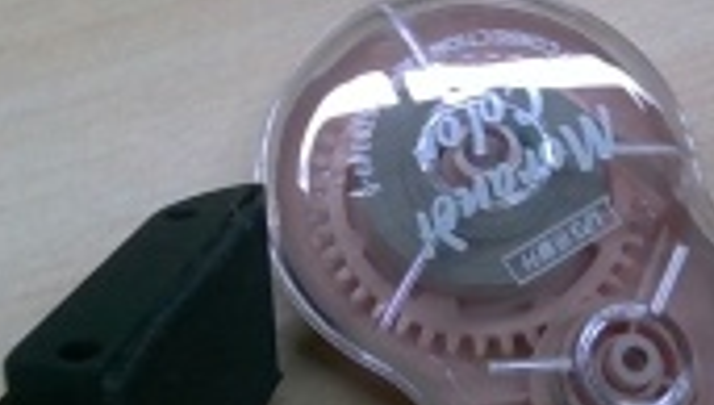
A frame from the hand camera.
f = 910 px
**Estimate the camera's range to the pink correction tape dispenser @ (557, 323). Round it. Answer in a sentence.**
It's roughly 9cm from the lens.

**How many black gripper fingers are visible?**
There is one black gripper finger visible.

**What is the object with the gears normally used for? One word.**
Correcting

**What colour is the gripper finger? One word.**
Black

